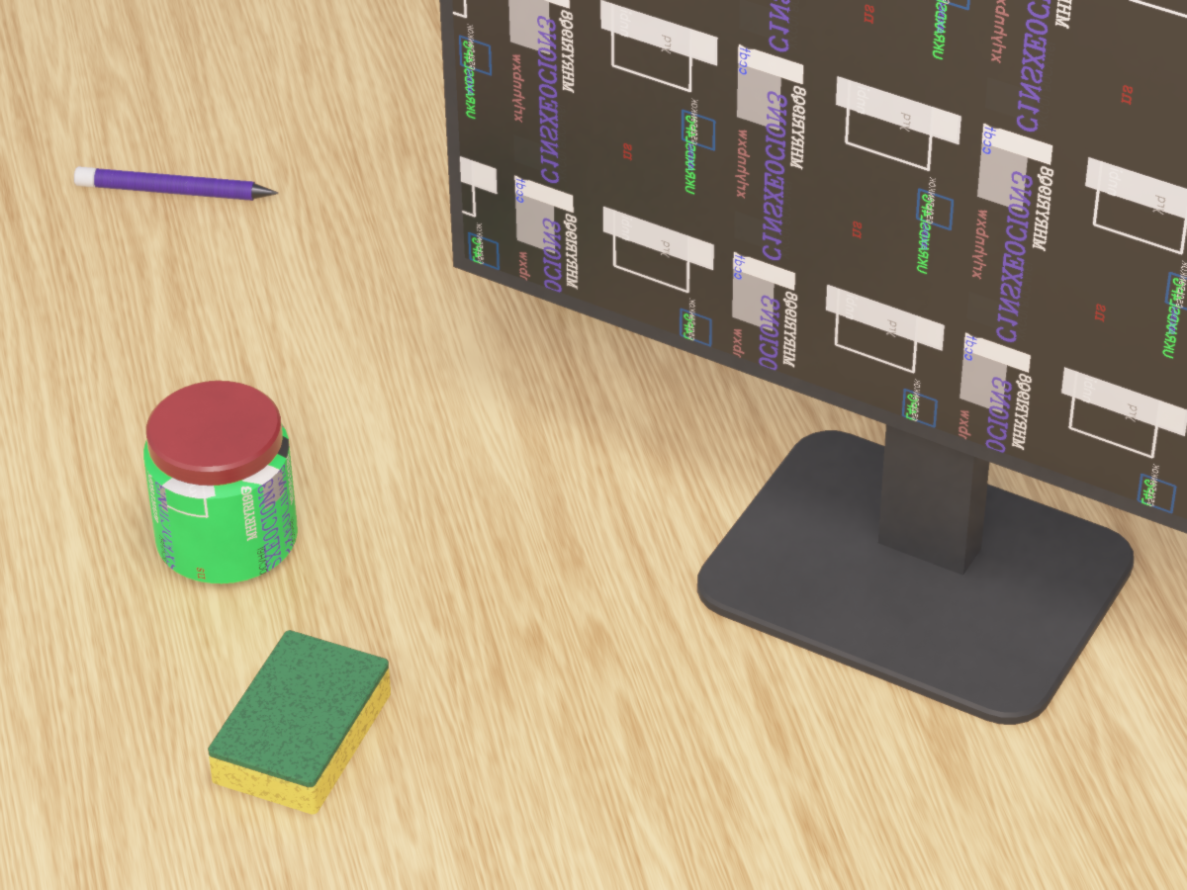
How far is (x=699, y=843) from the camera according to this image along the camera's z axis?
1.791m

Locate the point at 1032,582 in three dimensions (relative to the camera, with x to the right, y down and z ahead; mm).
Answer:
(255, 80, 1919)

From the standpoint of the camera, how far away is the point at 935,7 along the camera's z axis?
1664mm

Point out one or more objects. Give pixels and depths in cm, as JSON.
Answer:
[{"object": "jar", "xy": [220, 482], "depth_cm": 188.1}, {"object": "sponge", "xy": [300, 722], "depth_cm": 181.9}]

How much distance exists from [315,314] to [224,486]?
0.257 metres

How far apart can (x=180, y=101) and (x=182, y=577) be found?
46.6 centimetres

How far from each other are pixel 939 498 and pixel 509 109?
331 mm

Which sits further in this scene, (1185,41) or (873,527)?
(873,527)

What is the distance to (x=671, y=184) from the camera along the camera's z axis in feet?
6.022

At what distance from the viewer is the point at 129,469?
2.012 m

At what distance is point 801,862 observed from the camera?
178.0 cm

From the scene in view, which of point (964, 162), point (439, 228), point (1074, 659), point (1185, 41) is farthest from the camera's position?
point (439, 228)

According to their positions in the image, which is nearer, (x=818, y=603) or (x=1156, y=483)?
(x=1156, y=483)

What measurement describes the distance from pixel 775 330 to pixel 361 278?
0.378 m

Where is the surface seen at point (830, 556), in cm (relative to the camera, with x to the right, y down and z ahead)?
(13.9, 6.5, 193.7)

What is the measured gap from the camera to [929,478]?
188.9 centimetres

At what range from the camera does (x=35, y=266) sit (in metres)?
2.155

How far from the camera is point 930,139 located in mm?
1719
